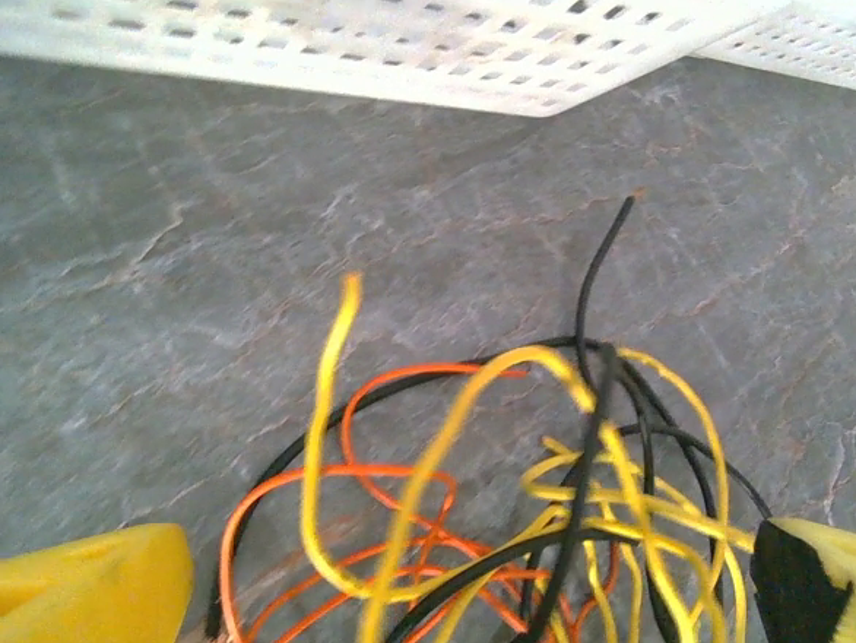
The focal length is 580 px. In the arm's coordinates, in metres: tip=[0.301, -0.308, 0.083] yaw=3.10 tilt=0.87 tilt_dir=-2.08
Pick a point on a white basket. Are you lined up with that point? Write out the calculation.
White basket: at (514, 50)
Going straight down, the gripper lands at: (347, 537)
Offset right in the image ~ 0.023 m
Offset up in the image ~ 0.123 m
Image right, in the arm's axes = (cos(yaw), sin(yaw)) = (cos(3.10), sin(3.10)) = (-0.999, 0.042)
Image up, in the arm's axes = (-sin(yaw), cos(yaw)) = (-0.042, -0.999)
Move = offset right * image right + offset up * image up = 0.023 * (-0.999, 0.042) + 0.123 * (-0.042, -0.999) = (-0.028, -0.122) m
New position = tip + move = (0.301, -0.308) + (-0.028, -0.122) = (0.273, -0.430) m
Length of the move = sqrt((-0.028)**2 + (-0.122)**2) = 0.125 m
Lined up (within 0.02 m)? 0.125 >= 0.02, so no
